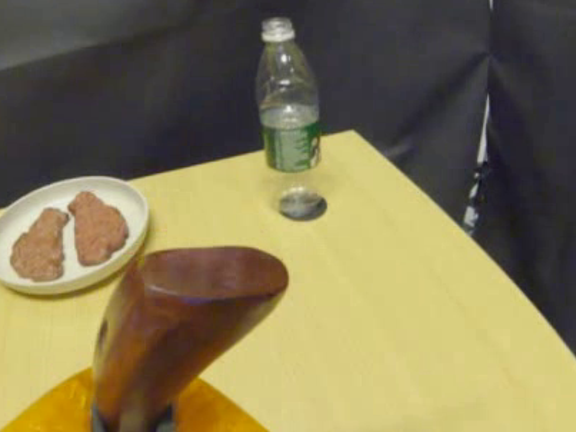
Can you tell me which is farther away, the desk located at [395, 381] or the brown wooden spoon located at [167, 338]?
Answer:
desk
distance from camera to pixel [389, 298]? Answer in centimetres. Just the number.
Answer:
39.4
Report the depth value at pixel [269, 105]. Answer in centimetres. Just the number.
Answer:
43.2
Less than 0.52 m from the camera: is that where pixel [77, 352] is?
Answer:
Yes
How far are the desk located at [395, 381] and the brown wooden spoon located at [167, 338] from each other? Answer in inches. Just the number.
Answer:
11.5
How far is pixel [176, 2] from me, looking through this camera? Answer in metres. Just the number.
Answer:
0.579
